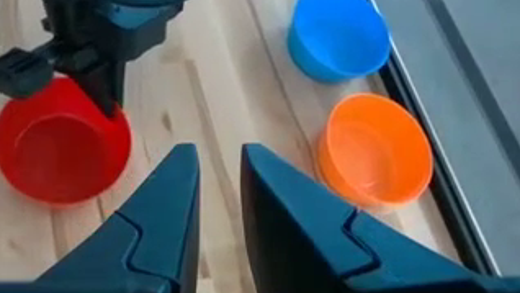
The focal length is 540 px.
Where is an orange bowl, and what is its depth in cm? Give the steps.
Pixel: (373, 148)
Endpoints: (325, 128), (429, 180)
Apparent size = sqrt((429 - 325)**2 + (180 - 128)**2) = 116 px
Real size ~ 11.4 cm
Depth = focal length * real size / apparent size = 540 * 11.4 / 116 = 53.1 cm
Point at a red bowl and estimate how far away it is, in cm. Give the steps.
Pixel: (61, 148)
Endpoints: (2, 110), (117, 179)
Apparent size = sqrt((117 - 2)**2 + (179 - 110)**2) = 134 px
Real size ~ 12.0 cm
Depth = focal length * real size / apparent size = 540 * 12.0 / 134 = 48.4 cm
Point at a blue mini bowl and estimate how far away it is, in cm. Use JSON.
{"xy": [337, 33], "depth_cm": 64.2}
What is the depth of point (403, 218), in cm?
56.3
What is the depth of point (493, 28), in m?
2.07
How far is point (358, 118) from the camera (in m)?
0.58
